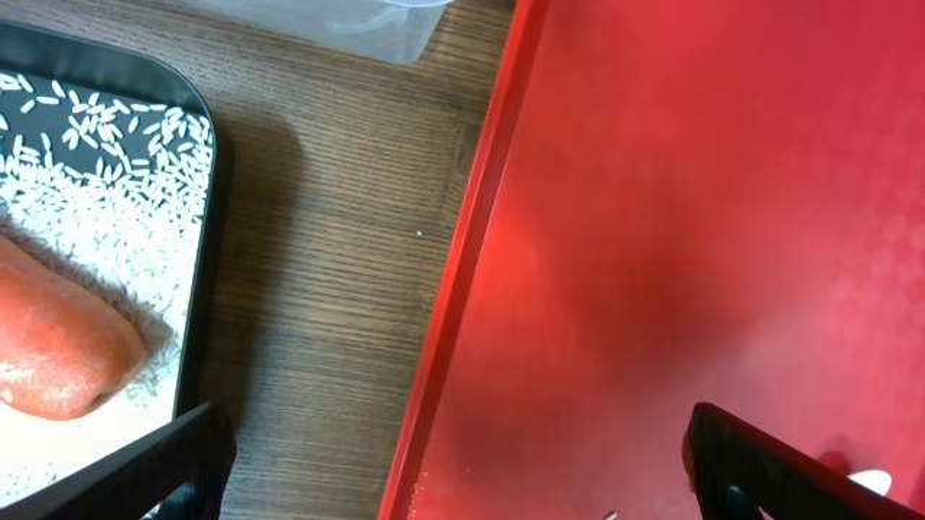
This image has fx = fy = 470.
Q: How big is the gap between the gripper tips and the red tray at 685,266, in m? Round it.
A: 0.16 m.
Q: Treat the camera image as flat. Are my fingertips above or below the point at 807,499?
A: Above.
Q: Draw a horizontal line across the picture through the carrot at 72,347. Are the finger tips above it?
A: No.
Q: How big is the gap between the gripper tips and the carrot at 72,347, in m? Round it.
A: 0.13 m.
